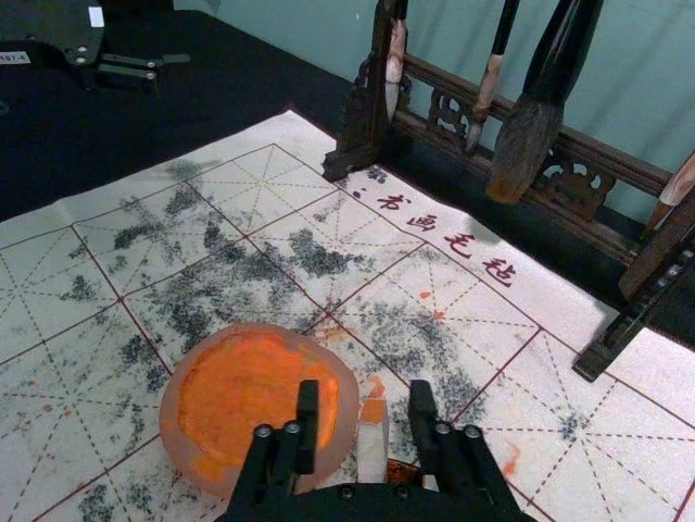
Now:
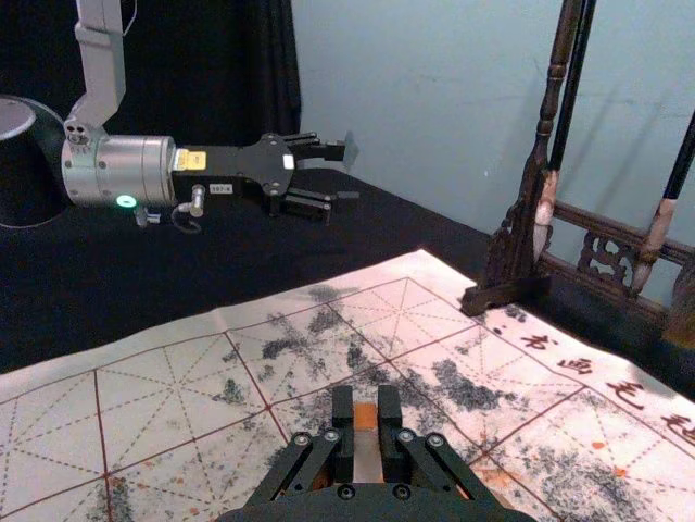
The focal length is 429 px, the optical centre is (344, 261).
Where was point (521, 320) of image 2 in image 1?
[381, 181]
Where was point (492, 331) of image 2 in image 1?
[351, 195]
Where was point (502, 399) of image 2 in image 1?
[351, 262]
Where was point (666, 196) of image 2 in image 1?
[494, 52]
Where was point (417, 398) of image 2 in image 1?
[271, 271]
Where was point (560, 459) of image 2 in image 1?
[391, 311]
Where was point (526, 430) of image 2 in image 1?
[366, 289]
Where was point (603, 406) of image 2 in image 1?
[437, 258]
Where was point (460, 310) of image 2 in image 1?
[323, 176]
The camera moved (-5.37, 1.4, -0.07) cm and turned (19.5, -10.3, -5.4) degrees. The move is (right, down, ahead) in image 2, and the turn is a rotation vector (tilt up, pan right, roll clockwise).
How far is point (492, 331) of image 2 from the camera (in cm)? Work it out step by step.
Match in image 1: (351, 195)
Lens distortion: small
Without the rotation = (351, 195) rotated by (-19.5, 10.3, 5.4) degrees = (430, 348)
Shift in x = 430 − 492 = -62 px
Pixels from centre = 430 − 344 = 86 px
Depth = (focal length × move right − pixels from centre × move ahead) ÷ shift = (429 × (-5.37) − 86 × (-0.07)) ÷ (-62) = (-2303.73 − (-6.02)) ÷ (-62) = -2297.71 ÷ (-62) = 37.1 cm
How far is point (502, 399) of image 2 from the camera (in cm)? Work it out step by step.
Match in image 1: (351, 262)
Lens distortion: small
Without the rotation = (351, 262) rotated by (-19.5, 10.3, 5.4) degrees = (425, 420)
Shift in x = 425 − 502 = -77 px
Pixels from centre = 425 − 344 = 81 px
Depth = (focal length × move right − pixels from centre × move ahead) ÷ shift = (429 × (-5.37) − 81 × (-0.07)) ÷ (-77) = (-2303.73 − (-5.67)) ÷ (-77) = -2298.06 ÷ (-77) = 29.8 cm
